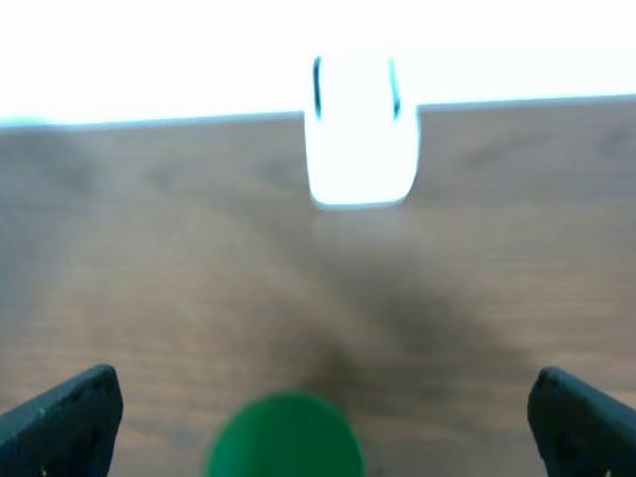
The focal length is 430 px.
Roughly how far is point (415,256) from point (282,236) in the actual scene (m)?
About 0.106 m
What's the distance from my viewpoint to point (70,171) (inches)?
About 16.5 in
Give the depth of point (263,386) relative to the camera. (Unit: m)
About 0.271 m
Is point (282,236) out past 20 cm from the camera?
Yes
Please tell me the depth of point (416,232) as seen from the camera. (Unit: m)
About 0.344 m
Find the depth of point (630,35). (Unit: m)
About 0.422 m
